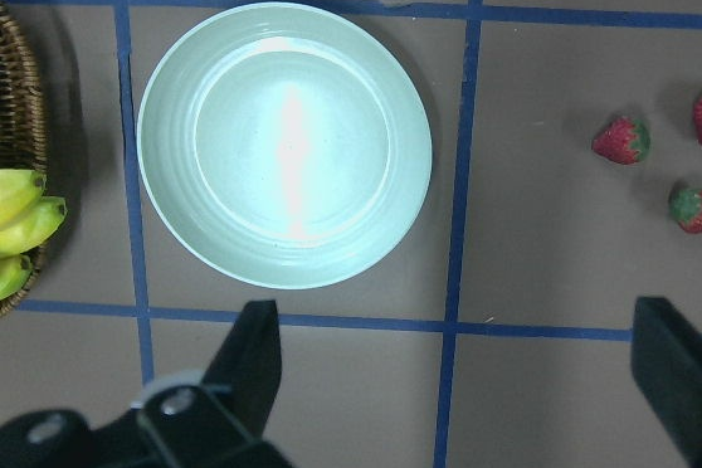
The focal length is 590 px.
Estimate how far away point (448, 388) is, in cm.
47.0
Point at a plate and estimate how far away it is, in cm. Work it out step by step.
Pixel: (283, 132)
Edges: (137, 145), (430, 145)
Size in pixels = 430 - 137 = 293 px
True size ~ 19.8 cm
Depth = focal length * true size / size in pixels = 590 * 19.8 / 293 = 39.9 cm
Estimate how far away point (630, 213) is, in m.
0.428
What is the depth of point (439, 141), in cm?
41.7
